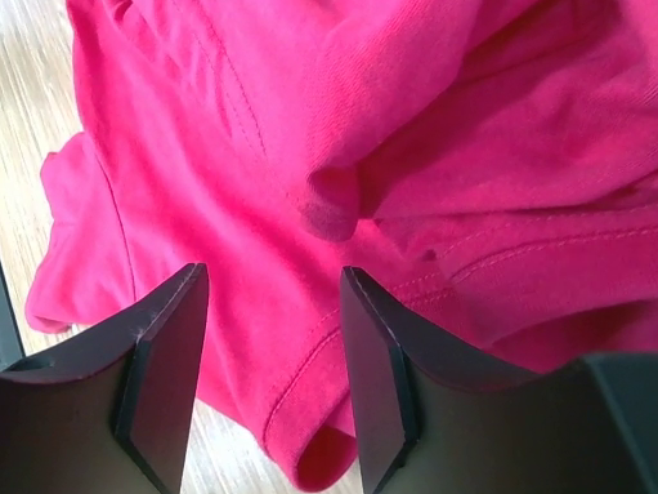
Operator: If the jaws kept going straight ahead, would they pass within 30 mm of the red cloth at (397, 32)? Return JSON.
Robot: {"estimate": false}
